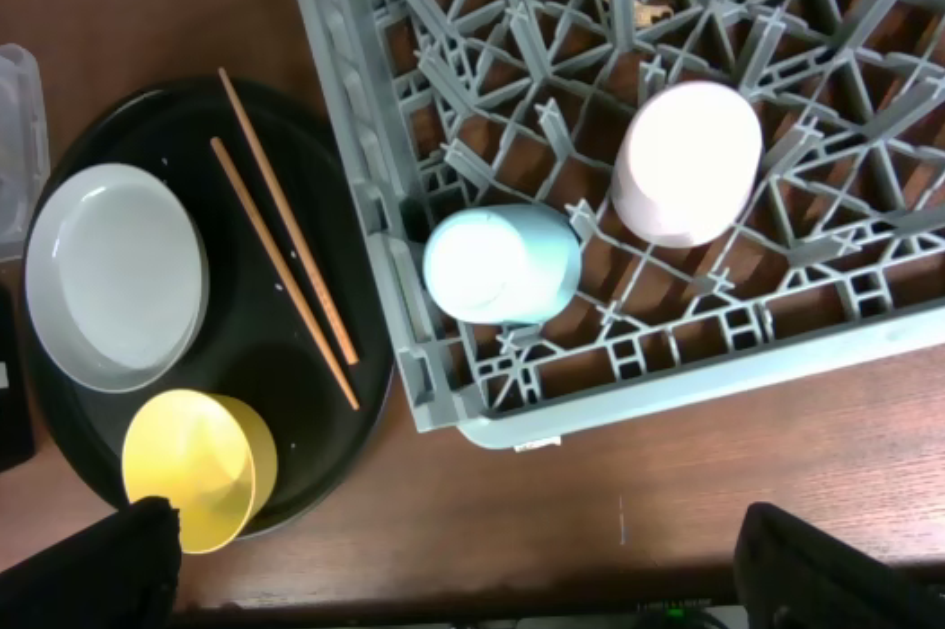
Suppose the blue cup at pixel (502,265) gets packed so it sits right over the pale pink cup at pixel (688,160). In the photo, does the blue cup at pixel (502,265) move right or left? right
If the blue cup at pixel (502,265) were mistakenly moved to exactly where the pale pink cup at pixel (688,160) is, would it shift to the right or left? right
